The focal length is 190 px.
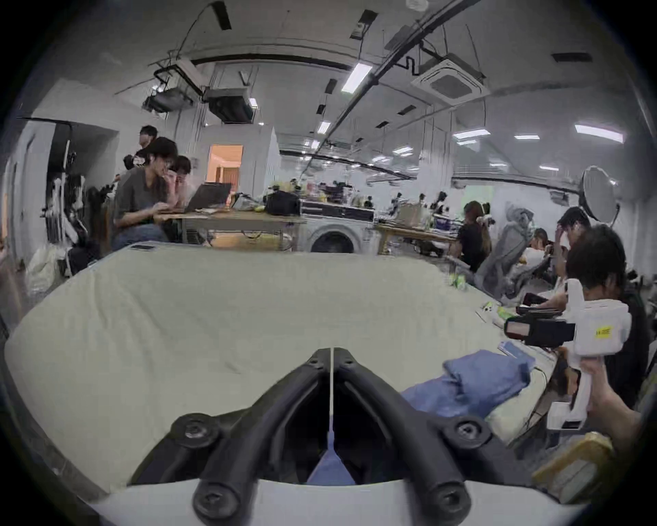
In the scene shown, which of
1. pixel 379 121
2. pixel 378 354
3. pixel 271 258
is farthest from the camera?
pixel 379 121

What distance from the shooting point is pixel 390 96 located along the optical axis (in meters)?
5.015

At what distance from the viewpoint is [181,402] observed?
0.195 metres

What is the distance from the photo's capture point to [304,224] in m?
1.389

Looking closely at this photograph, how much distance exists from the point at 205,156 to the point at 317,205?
5.692m

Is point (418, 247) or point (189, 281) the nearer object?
point (189, 281)

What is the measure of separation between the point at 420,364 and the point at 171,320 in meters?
0.591

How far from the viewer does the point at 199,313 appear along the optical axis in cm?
41.6

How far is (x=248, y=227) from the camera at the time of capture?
1227mm

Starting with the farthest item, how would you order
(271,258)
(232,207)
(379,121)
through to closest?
(379,121)
(232,207)
(271,258)

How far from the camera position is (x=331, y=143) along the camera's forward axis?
24.490 feet

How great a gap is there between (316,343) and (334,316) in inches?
4.96

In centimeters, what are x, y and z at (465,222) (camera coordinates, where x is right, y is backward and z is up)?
(121.2, -142.9, 36.2)

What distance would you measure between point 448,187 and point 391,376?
7385 mm

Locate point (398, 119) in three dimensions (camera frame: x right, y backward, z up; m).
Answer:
(3.037, -6.602, 6.276)

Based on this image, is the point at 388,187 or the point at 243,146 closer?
the point at 243,146

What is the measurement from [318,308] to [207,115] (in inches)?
274.16

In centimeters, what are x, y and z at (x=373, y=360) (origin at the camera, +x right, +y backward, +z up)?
(9.6, -37.8, -20.7)

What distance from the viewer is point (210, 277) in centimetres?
61.6

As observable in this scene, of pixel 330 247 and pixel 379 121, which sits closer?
pixel 330 247

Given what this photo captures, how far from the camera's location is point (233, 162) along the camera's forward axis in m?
5.052

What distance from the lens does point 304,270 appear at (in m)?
0.837

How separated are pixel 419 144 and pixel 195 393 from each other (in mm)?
8335
